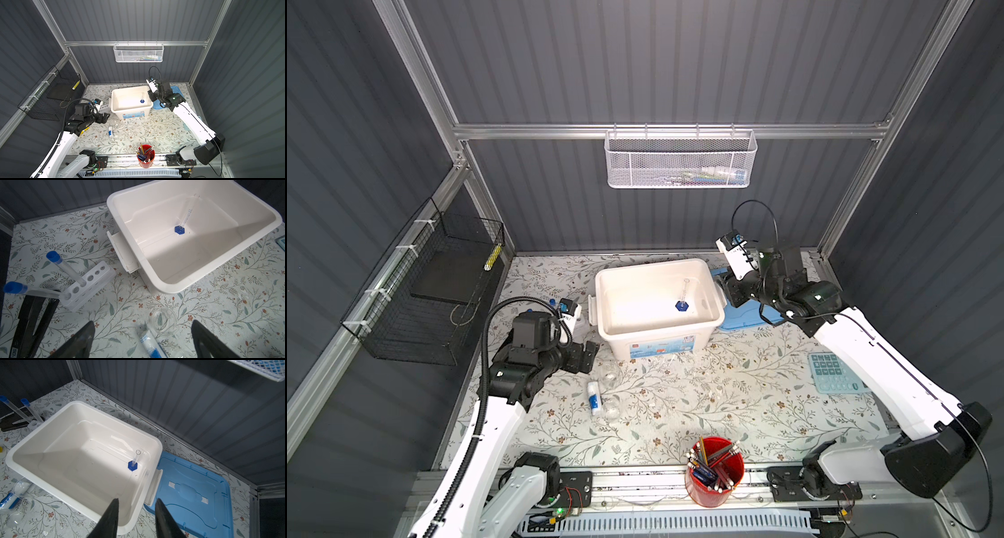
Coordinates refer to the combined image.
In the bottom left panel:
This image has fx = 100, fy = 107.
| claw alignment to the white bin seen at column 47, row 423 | 25 centimeters to the left / 2 centimeters up. |
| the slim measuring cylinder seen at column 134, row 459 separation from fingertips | 27 centimeters. |
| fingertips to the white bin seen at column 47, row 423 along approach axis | 22 centimeters. |
